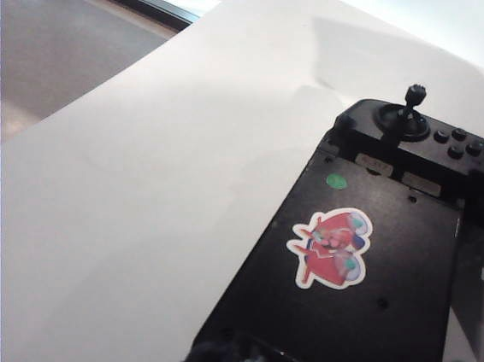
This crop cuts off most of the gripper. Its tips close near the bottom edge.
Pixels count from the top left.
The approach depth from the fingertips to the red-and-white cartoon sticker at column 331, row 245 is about 6.9 cm.
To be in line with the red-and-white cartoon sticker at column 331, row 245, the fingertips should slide 3.0 cm right.
